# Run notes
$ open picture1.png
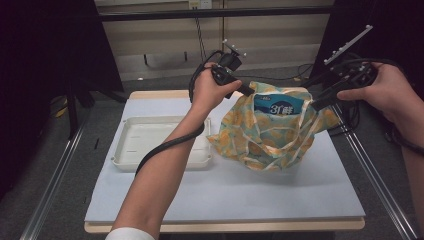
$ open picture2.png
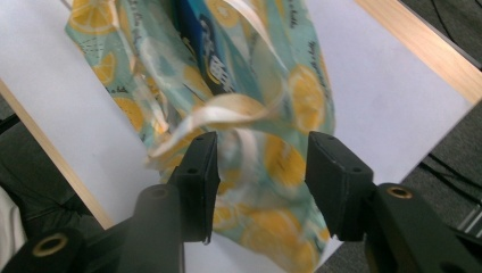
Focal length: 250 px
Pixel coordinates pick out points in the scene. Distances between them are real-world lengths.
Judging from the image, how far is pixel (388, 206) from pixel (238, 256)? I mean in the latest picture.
314 millimeters.
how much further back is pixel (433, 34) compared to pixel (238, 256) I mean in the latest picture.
65 millimeters.
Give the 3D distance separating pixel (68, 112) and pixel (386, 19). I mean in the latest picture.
522 millimeters.
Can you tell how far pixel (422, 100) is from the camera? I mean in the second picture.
367 millimeters.
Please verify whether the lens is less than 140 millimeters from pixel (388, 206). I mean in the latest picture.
Yes.
